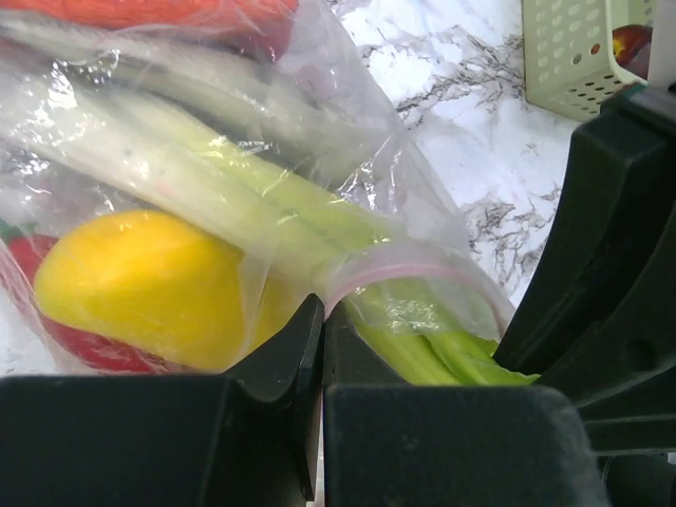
[request] Which object lies further away from the lens, the spot at pixel (x=268, y=70) or the spot at pixel (x=373, y=76)?
[reply] The spot at pixel (x=373, y=76)
[request] Which object lies further away from the lens, the spot at pixel (x=392, y=327) or the spot at pixel (x=625, y=343)?
[reply] The spot at pixel (x=392, y=327)
[request] Which object lies further away from the lens, the spot at pixel (x=457, y=205) or the spot at pixel (x=134, y=341)?
[reply] The spot at pixel (x=457, y=205)
[request] Depth of the spot at pixel (x=4, y=372) from the viewer?
[reply] 19.0 cm
[request] How far is the spot at pixel (x=392, y=327) located from the spot at pixel (x=457, y=205)?
[reply] 22.1 cm
[request] How far off is the spot at pixel (x=373, y=76) from the spot at pixel (x=4, y=372)?
[reply] 28.5 cm
